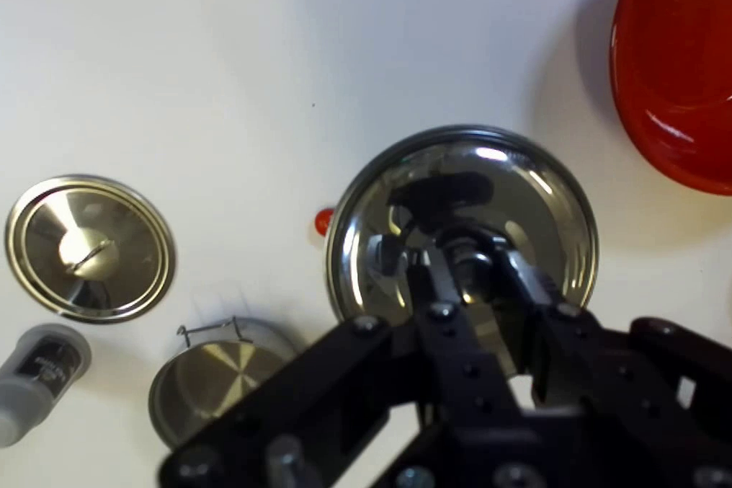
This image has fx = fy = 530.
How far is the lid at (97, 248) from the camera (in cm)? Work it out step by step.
Physical size ≈ 9.7 cm
Opposite edges: (6, 248), (173, 248)
Size in pixels = 173 - 6 = 167 px
Distance = focal length * physical size / size in pixels = 530 * 9.7 / 167 = 30.8 cm
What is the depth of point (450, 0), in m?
0.283
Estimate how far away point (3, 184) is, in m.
0.306
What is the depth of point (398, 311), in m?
0.181
